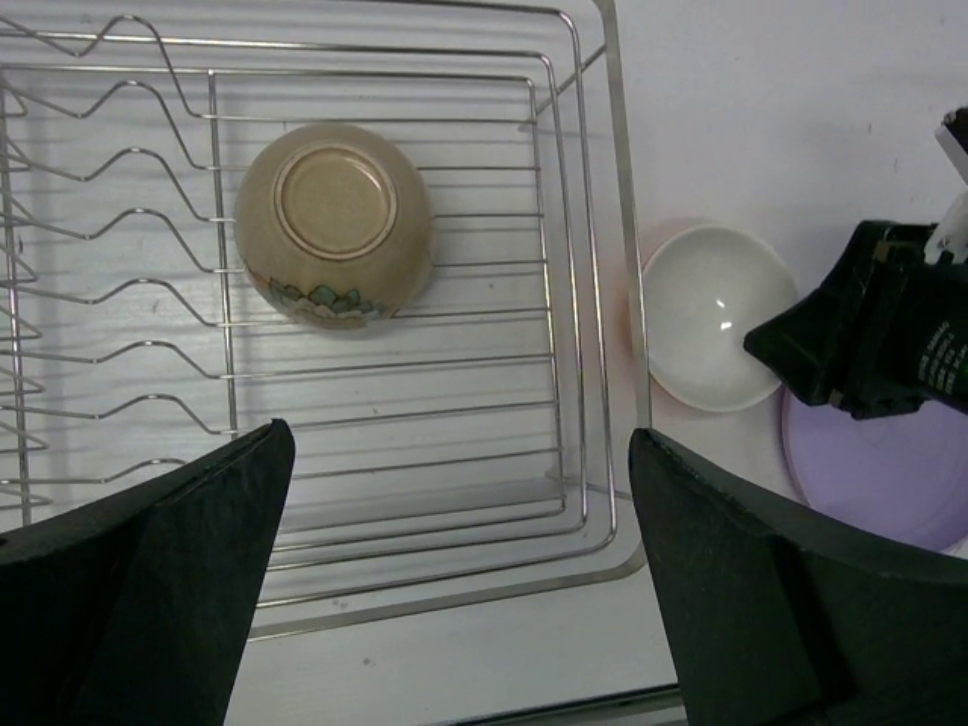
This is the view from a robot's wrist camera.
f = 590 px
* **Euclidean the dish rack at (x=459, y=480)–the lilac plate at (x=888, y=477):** 33 centimeters
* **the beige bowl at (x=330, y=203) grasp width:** 10 centimeters
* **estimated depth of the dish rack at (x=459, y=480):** 39 centimeters
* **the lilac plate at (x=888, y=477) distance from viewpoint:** 45 centimeters
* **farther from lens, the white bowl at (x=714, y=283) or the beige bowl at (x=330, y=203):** The white bowl
